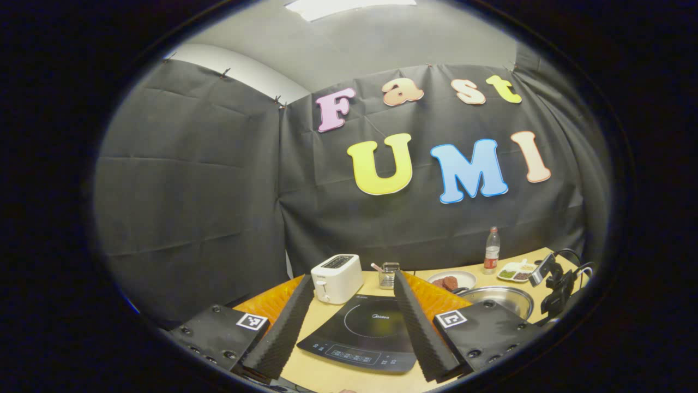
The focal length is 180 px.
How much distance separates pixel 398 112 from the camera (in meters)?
0.86

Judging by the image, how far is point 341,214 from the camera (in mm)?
946

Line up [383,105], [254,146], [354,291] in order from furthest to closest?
[254,146] → [383,105] → [354,291]

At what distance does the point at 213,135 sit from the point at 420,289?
117.6cm

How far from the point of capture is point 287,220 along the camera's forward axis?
1055 millimetres

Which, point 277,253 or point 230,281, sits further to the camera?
point 277,253

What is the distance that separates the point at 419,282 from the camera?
11.6cm

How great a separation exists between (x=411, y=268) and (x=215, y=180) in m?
1.17

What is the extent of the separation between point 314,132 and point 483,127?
1062 millimetres

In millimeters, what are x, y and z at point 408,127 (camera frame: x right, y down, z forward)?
(323, -442, 832)

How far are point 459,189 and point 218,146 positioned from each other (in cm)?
134.2

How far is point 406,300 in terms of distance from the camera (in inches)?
3.81

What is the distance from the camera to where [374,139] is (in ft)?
2.97

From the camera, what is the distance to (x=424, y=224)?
0.79m

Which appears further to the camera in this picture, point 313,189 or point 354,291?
point 313,189

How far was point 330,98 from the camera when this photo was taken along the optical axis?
1080 mm

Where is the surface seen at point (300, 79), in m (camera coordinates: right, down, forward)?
(-0.803, -2.245, 2.132)

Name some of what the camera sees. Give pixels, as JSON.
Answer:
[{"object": "cooktop", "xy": [365, 333]}]
